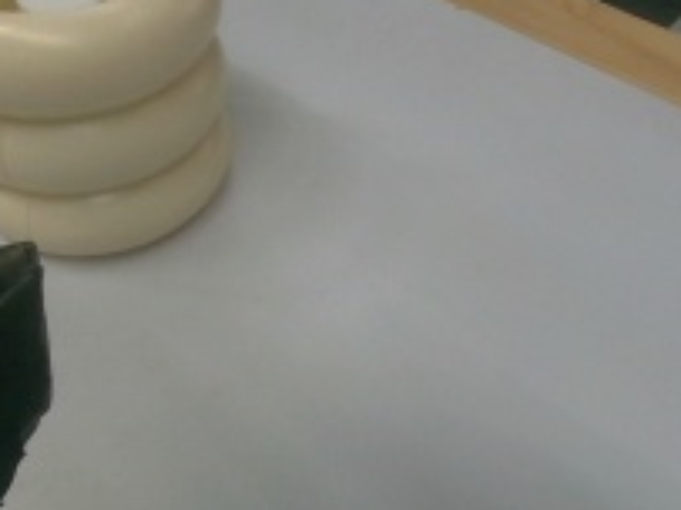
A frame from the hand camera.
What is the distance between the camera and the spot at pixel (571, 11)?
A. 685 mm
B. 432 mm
B. 432 mm
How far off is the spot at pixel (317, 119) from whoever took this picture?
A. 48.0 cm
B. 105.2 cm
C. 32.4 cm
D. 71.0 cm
C. 32.4 cm
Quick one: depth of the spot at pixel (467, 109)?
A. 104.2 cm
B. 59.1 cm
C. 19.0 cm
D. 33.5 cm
D. 33.5 cm
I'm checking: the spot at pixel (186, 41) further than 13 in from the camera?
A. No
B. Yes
A. No
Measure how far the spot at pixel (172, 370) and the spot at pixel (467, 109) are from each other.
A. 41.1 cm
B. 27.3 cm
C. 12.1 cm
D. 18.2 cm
D. 18.2 cm
